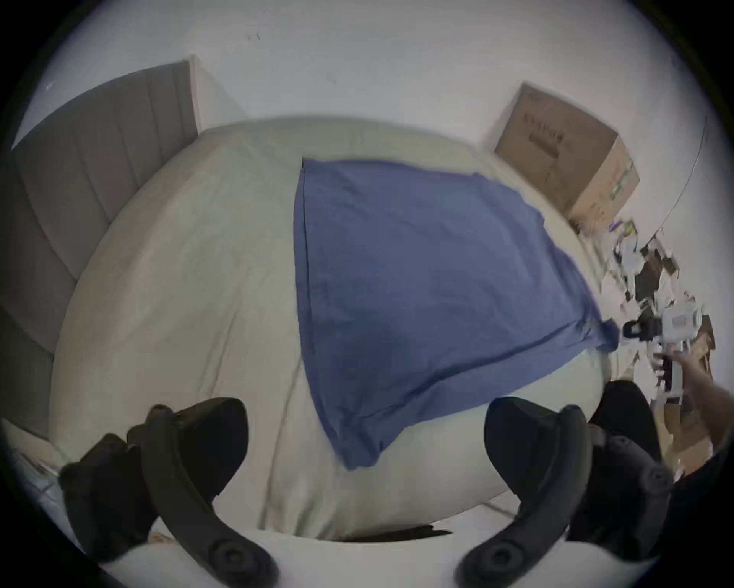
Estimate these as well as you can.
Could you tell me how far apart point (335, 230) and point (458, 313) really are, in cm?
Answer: 20.3 cm.
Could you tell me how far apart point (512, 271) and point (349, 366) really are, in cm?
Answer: 32.1 cm.
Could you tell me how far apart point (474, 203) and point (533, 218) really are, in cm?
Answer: 25.3 cm.
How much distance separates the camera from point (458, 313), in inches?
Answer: 10.3 in.
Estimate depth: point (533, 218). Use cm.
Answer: 49.8 cm.
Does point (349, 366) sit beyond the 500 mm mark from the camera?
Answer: Nope.
